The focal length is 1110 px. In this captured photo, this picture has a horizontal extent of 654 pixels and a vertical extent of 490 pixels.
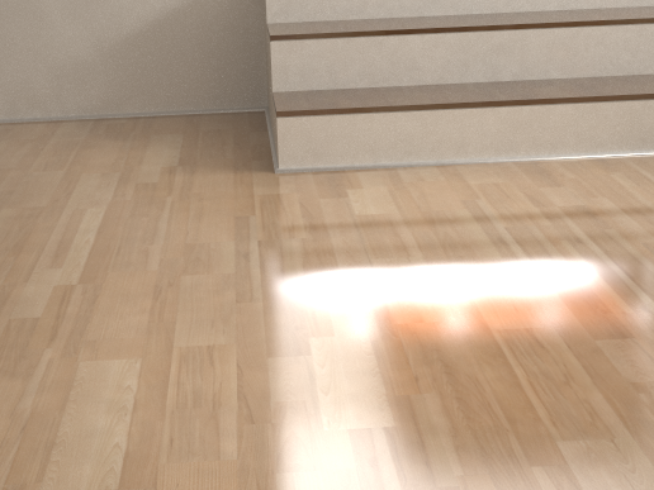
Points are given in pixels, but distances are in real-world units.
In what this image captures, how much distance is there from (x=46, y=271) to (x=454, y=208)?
0.86 metres

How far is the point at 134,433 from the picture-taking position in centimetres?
150

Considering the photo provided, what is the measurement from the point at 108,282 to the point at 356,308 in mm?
461

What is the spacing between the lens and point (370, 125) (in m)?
2.69

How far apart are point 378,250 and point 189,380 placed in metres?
0.62

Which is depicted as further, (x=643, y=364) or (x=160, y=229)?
(x=160, y=229)

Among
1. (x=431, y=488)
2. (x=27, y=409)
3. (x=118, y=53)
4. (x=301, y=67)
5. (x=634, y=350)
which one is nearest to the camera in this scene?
(x=431, y=488)

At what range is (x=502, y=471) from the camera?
1402mm

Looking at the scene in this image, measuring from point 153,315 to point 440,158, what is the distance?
3.53 ft

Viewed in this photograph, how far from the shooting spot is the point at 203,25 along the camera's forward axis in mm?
3317

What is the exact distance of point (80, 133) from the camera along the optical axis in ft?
10.4

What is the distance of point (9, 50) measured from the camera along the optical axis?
3.29 m

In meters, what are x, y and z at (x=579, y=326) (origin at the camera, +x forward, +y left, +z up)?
(1.80, -0.39, -0.12)

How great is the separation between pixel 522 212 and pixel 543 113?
45 cm

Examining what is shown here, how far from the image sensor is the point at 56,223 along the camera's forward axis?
2.37m

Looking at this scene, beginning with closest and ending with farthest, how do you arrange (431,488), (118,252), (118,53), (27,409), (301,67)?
(431,488), (27,409), (118,252), (301,67), (118,53)

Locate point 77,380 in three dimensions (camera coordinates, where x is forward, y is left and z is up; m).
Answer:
(1.65, 0.36, -0.19)

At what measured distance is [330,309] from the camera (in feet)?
6.18

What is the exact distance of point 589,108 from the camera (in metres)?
2.72

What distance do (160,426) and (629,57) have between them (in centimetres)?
190

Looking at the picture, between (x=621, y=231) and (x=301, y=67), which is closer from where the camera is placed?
(x=621, y=231)

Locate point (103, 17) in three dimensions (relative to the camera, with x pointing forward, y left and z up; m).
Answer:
(3.28, 0.68, 0.68)

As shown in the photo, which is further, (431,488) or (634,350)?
(634,350)
